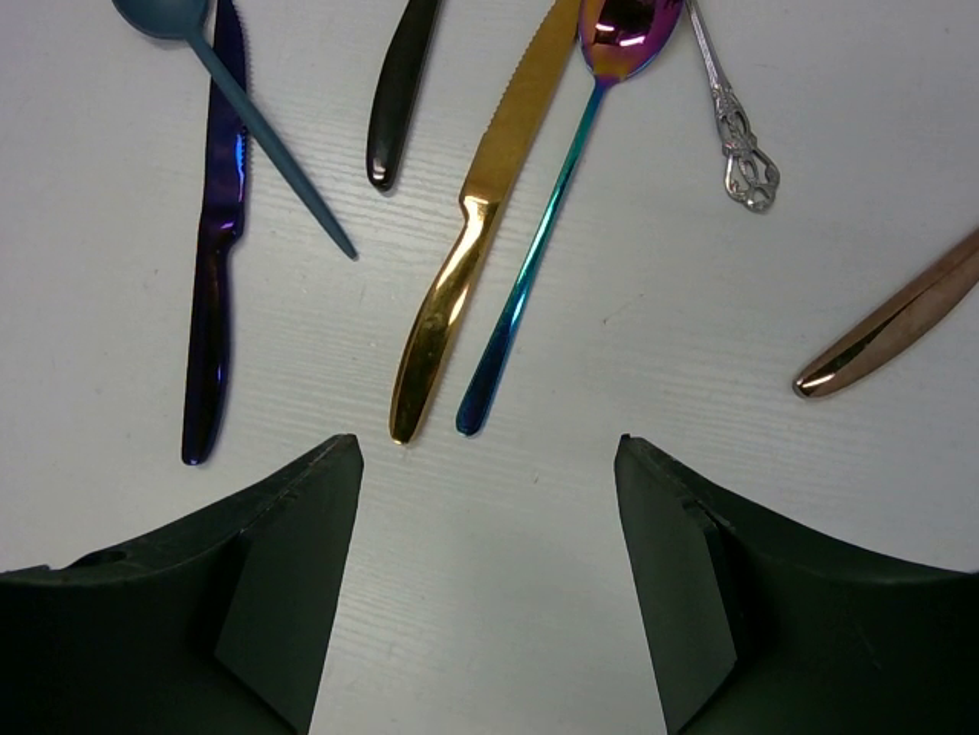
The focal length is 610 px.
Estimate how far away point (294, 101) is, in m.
0.264
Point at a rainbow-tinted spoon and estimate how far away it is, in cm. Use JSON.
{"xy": [623, 34], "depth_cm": 23.3}
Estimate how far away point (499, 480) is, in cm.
24.1
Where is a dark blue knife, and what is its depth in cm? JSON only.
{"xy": [225, 161], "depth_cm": 26.3}
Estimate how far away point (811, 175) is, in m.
0.231
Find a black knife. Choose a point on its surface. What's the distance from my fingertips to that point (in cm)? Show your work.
Where the fingertips would meet: at (484, 449), depth ~ 14.9 cm
Black knife: at (400, 83), depth ~ 25.2 cm
Forward = object depth - fingertip depth = 25.2 - 14.9 = 10.3 cm
Right of the fingertips ~ -3.6 cm
Down from the fingertips ~ -13.9 cm
Straight-line distance = sqrt(forward**2 + right**2 + down**2) = sqrt(10.3**2 + (-3.6)**2 + (-13.9)**2) = 17.7 cm
